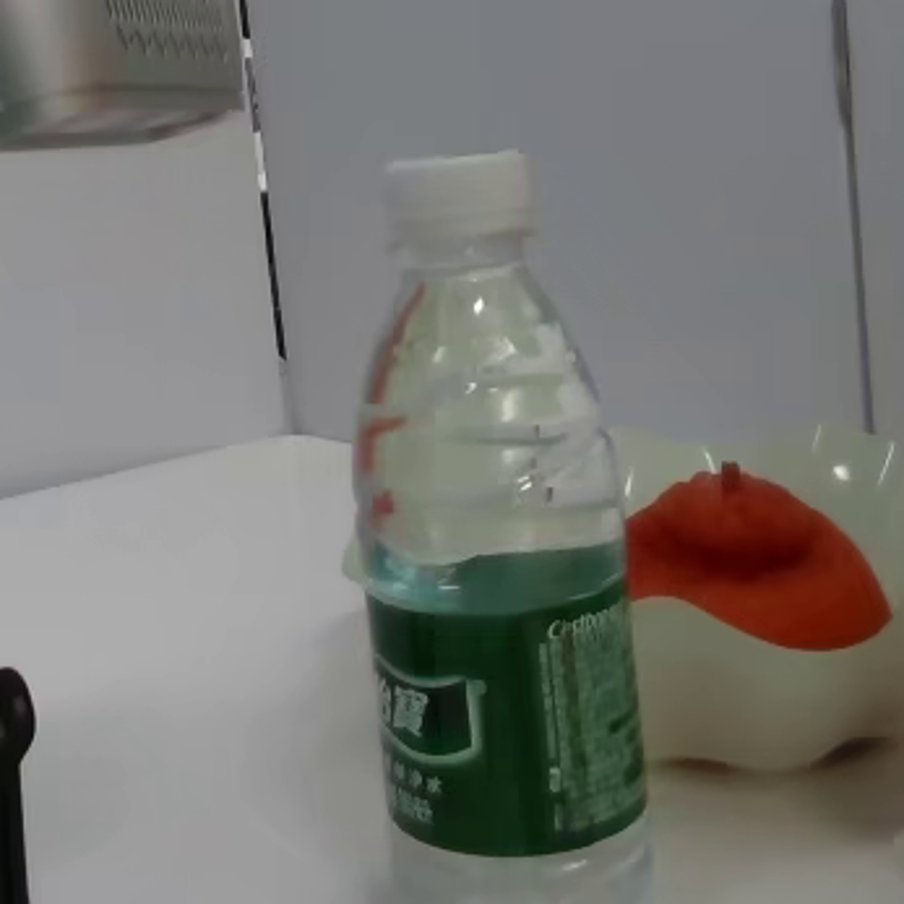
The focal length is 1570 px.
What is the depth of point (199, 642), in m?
0.586
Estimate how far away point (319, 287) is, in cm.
90.8
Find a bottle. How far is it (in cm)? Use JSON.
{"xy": [483, 454], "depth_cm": 33.3}
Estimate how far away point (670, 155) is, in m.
0.671
